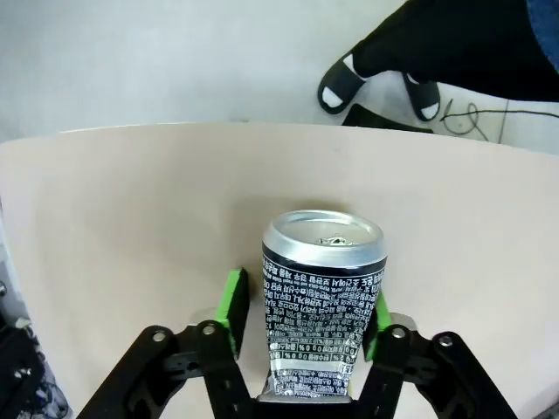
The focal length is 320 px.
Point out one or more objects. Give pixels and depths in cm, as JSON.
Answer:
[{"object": "black-and-silver can", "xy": [322, 298], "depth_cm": 11.0}]

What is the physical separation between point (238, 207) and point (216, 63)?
81.3 cm

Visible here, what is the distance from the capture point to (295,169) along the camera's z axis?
143mm

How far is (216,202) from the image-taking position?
14.4 centimetres

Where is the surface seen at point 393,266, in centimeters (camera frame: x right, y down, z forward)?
(6.1, 2.8, 16.2)

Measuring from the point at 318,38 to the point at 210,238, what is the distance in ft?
2.842

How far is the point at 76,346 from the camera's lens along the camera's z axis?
16.0 centimetres

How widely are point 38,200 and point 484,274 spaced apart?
0.266 m

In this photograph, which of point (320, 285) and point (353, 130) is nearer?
point (320, 285)

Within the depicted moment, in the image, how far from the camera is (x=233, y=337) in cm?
11.4

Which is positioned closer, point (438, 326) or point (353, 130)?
point (353, 130)

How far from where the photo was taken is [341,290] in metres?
0.108

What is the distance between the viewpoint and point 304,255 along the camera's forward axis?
0.106m

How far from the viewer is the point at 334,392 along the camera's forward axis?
0.126 metres

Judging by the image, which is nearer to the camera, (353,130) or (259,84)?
(353,130)

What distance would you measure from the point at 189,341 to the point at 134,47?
0.960m

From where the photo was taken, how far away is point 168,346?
0.309ft

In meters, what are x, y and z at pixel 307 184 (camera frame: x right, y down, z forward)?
(0.013, -0.014, 0.146)
